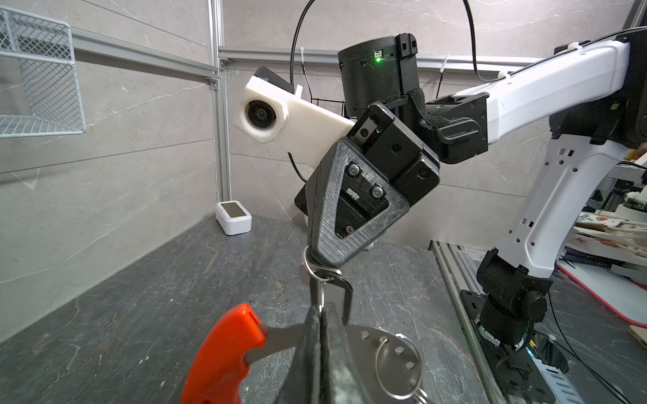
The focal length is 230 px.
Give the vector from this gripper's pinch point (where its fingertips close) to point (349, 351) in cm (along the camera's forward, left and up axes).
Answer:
(-2.5, -0.9, 0.5)

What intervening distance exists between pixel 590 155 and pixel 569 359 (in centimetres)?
33.3

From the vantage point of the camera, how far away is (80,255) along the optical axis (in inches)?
17.11

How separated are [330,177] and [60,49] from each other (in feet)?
1.329

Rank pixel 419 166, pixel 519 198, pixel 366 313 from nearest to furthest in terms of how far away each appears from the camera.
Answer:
pixel 419 166, pixel 366 313, pixel 519 198

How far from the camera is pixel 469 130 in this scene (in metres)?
0.228

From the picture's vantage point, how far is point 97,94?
42.9 cm

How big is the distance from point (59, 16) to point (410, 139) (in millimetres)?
572

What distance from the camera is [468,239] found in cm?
69.7

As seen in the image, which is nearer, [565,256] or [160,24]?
[160,24]

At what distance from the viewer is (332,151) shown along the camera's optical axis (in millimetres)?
151

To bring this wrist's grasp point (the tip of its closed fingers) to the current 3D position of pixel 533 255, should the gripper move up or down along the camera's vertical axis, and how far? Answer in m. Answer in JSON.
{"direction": "down", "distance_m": 0.039}

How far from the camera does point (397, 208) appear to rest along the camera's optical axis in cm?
14.8

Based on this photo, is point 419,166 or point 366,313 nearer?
point 419,166

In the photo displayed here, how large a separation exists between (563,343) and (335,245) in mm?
576

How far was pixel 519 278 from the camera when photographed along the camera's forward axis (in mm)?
346

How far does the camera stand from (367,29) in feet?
1.975

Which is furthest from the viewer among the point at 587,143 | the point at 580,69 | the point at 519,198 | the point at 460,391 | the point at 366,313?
the point at 519,198

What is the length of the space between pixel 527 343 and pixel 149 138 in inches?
33.20

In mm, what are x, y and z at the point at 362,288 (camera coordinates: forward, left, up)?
(504, -87, -201)

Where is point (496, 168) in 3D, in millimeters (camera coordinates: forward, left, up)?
(628, -480, 59)

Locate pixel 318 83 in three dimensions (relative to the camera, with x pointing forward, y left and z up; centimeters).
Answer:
(66.4, 1.4, 29.4)

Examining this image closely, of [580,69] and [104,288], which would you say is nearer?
[580,69]

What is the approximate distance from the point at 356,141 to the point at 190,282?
0.481 meters

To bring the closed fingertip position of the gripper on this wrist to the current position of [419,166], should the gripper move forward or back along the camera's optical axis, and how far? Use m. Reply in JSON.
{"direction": "forward", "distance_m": 0.051}

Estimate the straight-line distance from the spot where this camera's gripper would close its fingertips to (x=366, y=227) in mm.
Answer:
54

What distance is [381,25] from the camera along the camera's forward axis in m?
0.592
